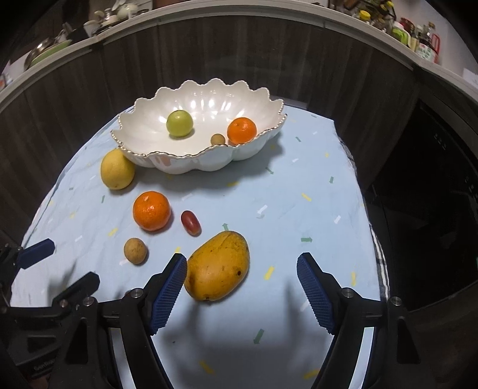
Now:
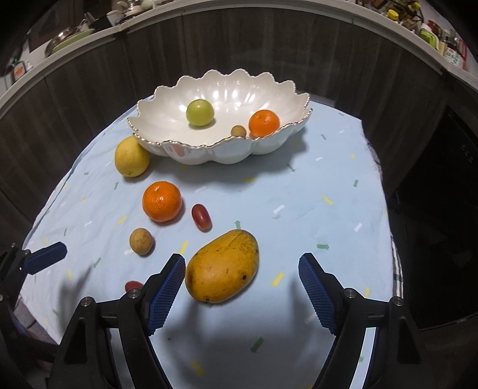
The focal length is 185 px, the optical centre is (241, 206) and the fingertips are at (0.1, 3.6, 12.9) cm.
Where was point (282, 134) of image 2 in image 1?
[260, 140]
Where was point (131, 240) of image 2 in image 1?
[125, 250]
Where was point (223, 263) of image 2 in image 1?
[219, 261]
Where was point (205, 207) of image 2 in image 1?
[193, 213]
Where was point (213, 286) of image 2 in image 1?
[212, 284]
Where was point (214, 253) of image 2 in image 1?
[209, 253]
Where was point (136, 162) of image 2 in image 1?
[122, 175]
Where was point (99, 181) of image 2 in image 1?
[86, 196]
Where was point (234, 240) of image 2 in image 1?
[226, 240]
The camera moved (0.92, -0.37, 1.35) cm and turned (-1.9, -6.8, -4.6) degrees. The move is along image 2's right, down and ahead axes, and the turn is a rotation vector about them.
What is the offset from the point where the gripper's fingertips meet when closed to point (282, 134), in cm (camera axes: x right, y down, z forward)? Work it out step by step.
Match in image 1: (260, 140)
Lens distortion: small
Without the rotation = (260, 140) rotated by (1.9, 6.8, 4.6) degrees = (289, 134)
Parallax in x = 289 - 282 = 7 px, too small to triangulate
Depth by eye ~ 18.6 cm
Right of the camera ~ 4.3 cm
Down from the camera ~ -7.8 cm
From the fingertips = (right, down, depth) - fingertips = (4.3, -7.8, 18.6) - (0.1, 3.6, 12.9) = (4.2, -11.4, 5.7) cm
Between the fingers? no
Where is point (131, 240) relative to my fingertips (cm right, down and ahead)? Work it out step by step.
Match in image 1: (125, 250)
Lens distortion: too large to triangulate
Depth by eye ~ 16.0 cm
Right of the camera ~ -11.2 cm
Down from the camera ~ 3.4 cm
From the fingertips = (right, down, depth) - fingertips = (-11.2, 3.4, 16.0) - (0.1, 3.6, 12.9) = (-11.3, -0.2, 3.1) cm
Between the fingers? no
